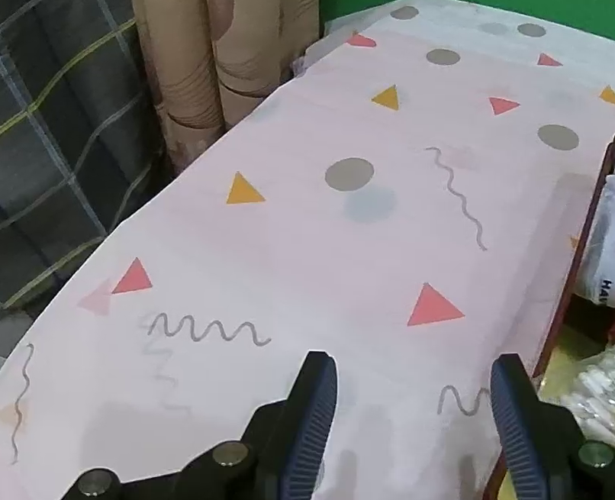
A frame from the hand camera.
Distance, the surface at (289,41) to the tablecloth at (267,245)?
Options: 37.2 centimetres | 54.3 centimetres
37.2 centimetres
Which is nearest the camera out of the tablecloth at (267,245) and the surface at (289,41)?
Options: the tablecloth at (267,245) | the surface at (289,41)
the tablecloth at (267,245)
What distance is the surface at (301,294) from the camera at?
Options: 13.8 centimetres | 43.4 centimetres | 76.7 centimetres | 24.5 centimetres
24.5 centimetres
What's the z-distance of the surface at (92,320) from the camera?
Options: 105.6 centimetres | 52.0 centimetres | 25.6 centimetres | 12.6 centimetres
25.6 centimetres
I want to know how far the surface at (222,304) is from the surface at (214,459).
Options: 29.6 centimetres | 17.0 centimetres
17.0 centimetres
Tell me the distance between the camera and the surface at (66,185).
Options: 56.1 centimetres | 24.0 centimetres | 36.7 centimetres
56.1 centimetres
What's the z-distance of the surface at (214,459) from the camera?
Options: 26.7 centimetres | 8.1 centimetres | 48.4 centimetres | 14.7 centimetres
8.1 centimetres
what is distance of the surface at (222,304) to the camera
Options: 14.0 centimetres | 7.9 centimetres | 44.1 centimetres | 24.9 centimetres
24.9 centimetres
